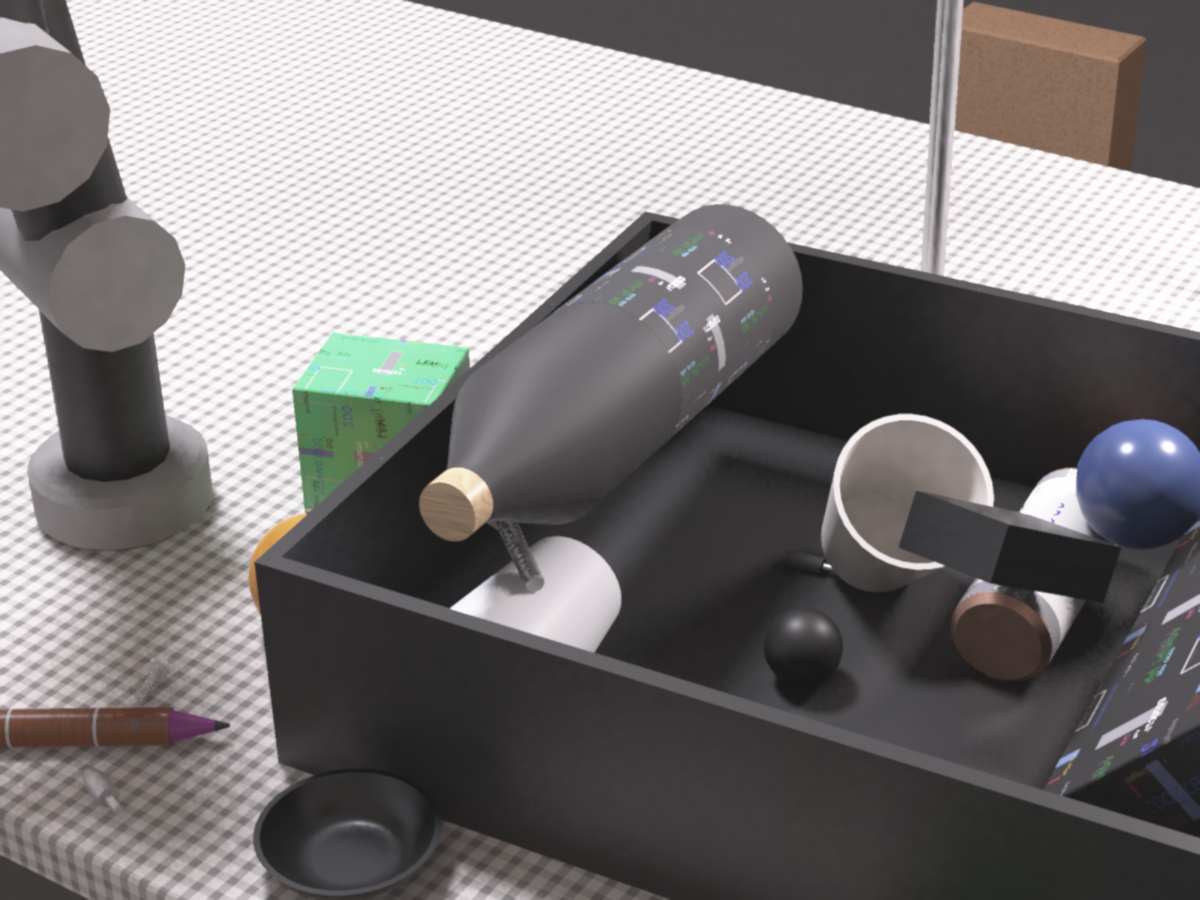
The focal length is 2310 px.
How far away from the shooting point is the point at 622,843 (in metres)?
1.042

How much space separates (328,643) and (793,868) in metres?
0.239

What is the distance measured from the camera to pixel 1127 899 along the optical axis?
0.918 m

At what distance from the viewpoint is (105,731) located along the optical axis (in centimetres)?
113.2

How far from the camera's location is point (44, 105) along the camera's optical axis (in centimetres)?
102.0

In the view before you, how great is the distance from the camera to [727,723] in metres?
0.974

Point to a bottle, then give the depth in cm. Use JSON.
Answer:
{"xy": [614, 373], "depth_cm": 112.0}

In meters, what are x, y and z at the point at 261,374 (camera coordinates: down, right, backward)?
(-0.047, -0.212, -1.448)

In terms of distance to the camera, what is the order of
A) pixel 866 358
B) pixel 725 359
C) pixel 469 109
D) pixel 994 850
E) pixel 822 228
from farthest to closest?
pixel 469 109 > pixel 822 228 > pixel 866 358 > pixel 725 359 > pixel 994 850

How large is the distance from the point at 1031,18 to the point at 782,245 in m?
2.037

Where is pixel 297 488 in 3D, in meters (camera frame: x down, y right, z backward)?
(0.022, -0.175, -1.338)

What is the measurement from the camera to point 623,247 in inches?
52.24

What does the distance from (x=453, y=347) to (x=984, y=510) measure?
31.9 cm

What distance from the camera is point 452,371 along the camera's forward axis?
4.049 ft

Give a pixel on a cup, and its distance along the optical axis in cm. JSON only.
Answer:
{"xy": [887, 493], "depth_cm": 125.0}

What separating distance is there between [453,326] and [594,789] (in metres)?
0.526

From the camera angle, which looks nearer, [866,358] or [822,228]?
[866,358]

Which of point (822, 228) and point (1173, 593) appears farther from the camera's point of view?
point (822, 228)

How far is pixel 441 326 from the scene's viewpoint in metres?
1.496
